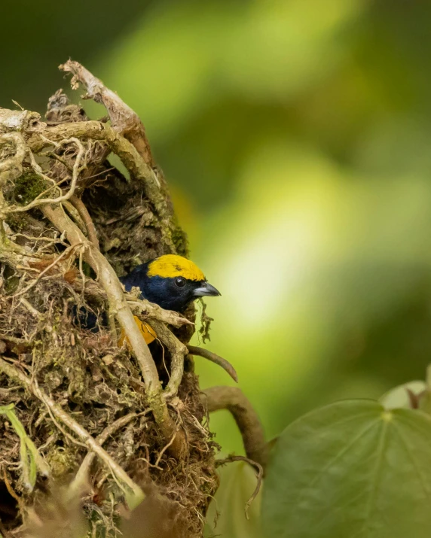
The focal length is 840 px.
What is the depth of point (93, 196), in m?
0.26
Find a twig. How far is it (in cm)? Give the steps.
Location: (123, 323)
Edges: (58, 208), (184, 451)
Span in pixels = √((184 - 58)² + (451 - 208)²) = 274 px
Real span ≈ 6.8 cm
Depth = focal length · real span / span in pixels = 840 · 6.8 / 274 = 20.8 cm
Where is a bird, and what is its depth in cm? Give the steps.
Location: (160, 289)
Edges: (81, 325), (201, 271)
Span in pixels = √((201 - 81)² + (325 - 271)²) = 132 px
Real span ≈ 4.2 cm
Depth = focal length · real span / span in pixels = 840 · 4.2 / 132 = 26.7 cm
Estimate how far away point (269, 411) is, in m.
0.33
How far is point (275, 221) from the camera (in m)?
0.35
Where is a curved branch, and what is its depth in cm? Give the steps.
Location: (241, 419)
Edges: (217, 387), (267, 462)
Span in pixels = √((267 - 217)² + (462 - 387)²) = 90 px
Real span ≈ 2.7 cm
Depth = focal length · real span / span in pixels = 840 · 2.7 / 90 = 25.2 cm
